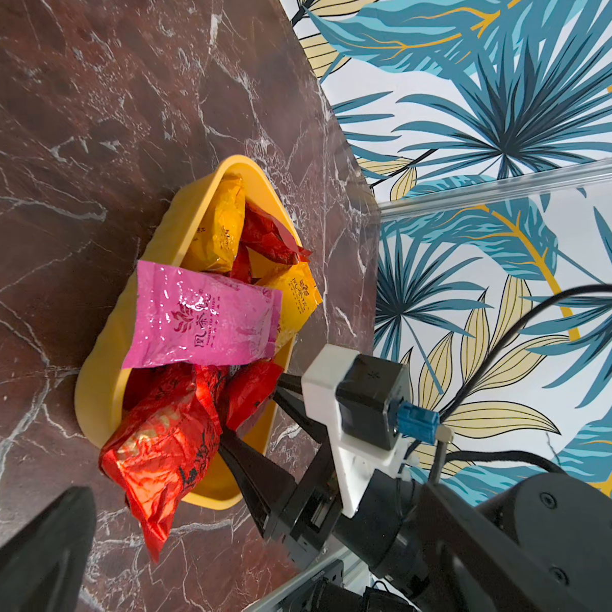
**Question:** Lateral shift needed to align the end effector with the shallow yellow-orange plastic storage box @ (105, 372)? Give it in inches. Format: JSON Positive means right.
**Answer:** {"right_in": -3.3}

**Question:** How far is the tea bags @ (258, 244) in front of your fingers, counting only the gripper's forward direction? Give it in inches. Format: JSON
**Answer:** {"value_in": 9.2}

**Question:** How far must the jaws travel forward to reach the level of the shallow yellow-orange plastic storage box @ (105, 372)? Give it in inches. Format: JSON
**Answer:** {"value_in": 3.8}

